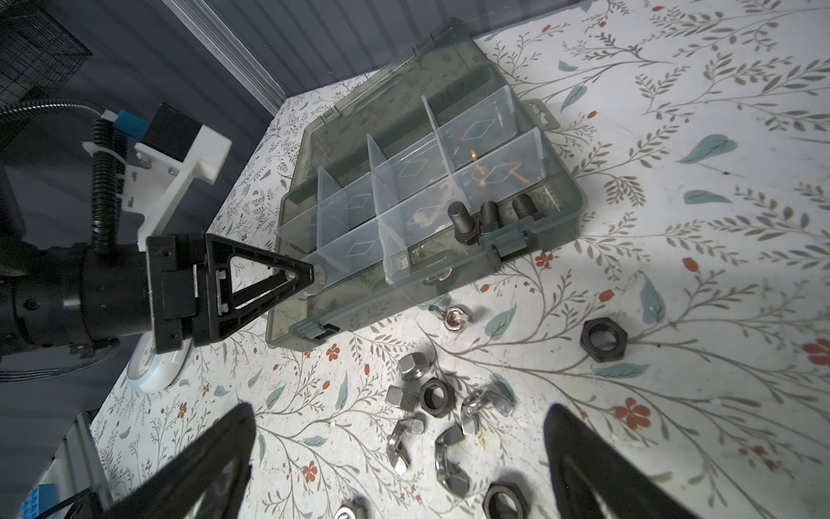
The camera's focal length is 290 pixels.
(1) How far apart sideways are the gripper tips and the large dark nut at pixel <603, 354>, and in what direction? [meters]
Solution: The lateral move that lines the hand up with the large dark nut at pixel <603, 354> is 0.123 m to the right.
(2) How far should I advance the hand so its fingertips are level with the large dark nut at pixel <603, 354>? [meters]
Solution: Along the gripper's pointing direction, the large dark nut at pixel <603, 354> lies ahead of the fingertips by 0.073 m.
